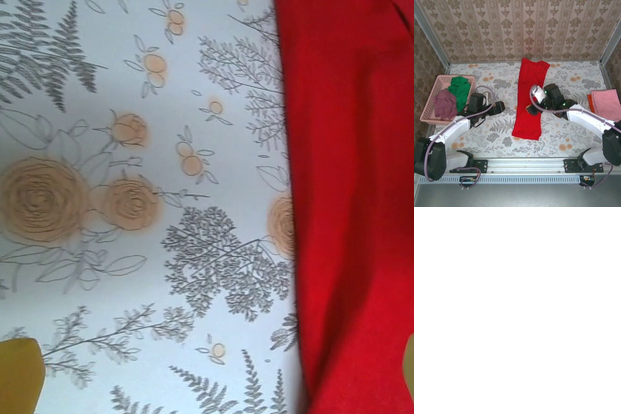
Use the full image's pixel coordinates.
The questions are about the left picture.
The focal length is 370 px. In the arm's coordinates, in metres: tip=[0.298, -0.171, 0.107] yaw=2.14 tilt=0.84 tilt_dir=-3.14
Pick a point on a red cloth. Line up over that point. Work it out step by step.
Red cloth: at (363, 229)
Going straight down, the gripper lands at: (121, 331)
Error right in the picture ≈ 0.159 m
Error up in the picture ≈ 0.061 m
Picture right, in the arm's axes = (cos(yaw), sin(yaw)) = (cos(2.14), sin(2.14)) = (-0.539, 0.842)
Picture up, in the arm's axes = (-sin(yaw), cos(yaw)) = (-0.842, -0.539)
Move = error right · picture right + error up · picture up = 0.159 · (-0.539, 0.842) + 0.061 · (-0.842, -0.539) = (-0.137, 0.101) m
Target = tip + move = (0.298, -0.171) + (-0.137, 0.101) = (0.161, -0.070) m
Distance to move = √((-0.137)² + 0.101²) = 0.170 m
Lined up before moving (within 0.02 m)? 0.170 ≥ 0.02, so no
